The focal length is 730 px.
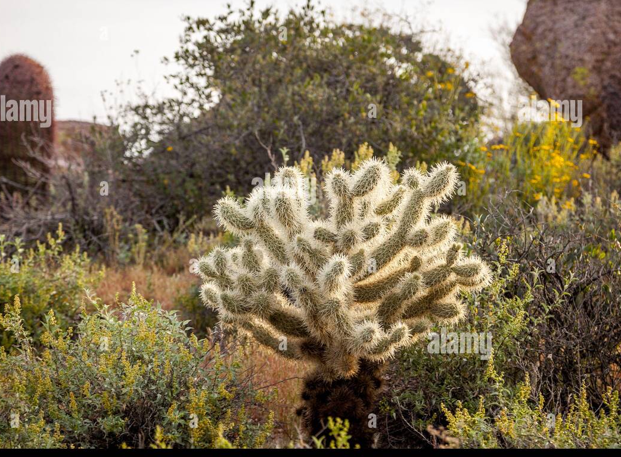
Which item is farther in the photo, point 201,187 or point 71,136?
point 71,136

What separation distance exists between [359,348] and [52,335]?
1591 mm

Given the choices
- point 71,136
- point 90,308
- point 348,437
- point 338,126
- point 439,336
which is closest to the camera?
point 348,437

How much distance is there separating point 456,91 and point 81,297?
253 inches

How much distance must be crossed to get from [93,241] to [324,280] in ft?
18.3

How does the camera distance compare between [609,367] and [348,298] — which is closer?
[348,298]

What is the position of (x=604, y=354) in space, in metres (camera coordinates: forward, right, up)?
(4.08, 1.61, -0.69)

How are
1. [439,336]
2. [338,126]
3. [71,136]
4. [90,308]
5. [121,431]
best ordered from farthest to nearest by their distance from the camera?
[71,136] > [338,126] > [90,308] > [439,336] > [121,431]

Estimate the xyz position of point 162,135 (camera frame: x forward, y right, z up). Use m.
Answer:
(9.10, -1.85, 1.17)

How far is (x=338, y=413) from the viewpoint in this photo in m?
3.56

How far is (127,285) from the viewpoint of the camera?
263 inches

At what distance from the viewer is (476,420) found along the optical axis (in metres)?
3.15

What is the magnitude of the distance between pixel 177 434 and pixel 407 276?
1.28 m

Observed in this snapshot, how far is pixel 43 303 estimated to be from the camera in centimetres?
525

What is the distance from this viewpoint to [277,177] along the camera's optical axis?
3748mm

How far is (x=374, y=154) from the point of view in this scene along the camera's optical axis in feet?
27.9

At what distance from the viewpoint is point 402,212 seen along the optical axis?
11.8 feet

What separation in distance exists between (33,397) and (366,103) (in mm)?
5910

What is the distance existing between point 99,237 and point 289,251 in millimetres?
5299

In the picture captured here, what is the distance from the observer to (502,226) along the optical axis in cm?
458

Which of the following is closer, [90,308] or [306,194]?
[306,194]

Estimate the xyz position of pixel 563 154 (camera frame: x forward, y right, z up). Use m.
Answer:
(9.04, 3.10, 0.91)

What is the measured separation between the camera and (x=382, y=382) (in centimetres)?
373
